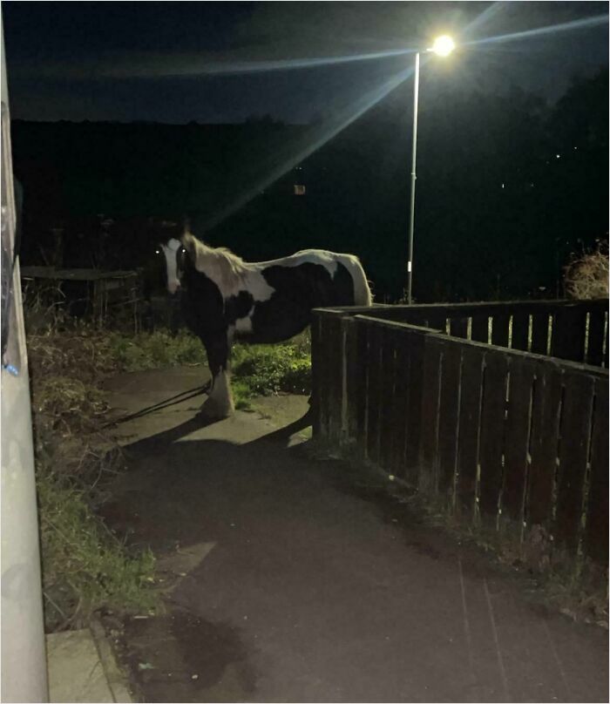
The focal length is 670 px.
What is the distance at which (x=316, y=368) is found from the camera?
22.3 ft

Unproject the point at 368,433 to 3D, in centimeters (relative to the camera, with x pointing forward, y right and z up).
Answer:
(602, 56, -73)

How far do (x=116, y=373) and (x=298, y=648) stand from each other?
7.06 m

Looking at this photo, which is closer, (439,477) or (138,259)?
(439,477)

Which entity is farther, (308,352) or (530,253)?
(530,253)

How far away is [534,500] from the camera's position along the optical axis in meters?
4.09

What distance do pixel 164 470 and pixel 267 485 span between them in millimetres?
1037

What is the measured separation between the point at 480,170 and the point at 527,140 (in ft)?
8.28

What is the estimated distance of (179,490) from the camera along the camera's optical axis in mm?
5629

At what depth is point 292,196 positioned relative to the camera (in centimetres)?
3791

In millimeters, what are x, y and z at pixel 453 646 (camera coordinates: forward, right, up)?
(3410, 751, -1487)

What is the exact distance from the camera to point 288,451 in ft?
21.8

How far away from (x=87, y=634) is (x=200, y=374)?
21.7 feet

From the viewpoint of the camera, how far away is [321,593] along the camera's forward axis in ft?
12.9

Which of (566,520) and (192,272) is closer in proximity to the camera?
(566,520)

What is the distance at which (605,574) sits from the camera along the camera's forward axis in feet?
12.0

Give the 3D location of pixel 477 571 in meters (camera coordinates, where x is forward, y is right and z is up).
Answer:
(4.18, 1.07, -1.36)

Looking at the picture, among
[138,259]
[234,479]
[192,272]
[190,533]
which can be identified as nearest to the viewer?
[190,533]

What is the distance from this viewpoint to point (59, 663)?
320 cm

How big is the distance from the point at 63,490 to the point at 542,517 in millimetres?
3157

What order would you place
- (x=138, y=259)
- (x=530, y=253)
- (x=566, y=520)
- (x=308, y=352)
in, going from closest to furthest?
(x=566, y=520)
(x=308, y=352)
(x=138, y=259)
(x=530, y=253)

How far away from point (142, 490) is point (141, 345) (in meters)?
5.90

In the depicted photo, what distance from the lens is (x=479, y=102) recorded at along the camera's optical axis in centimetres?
3228
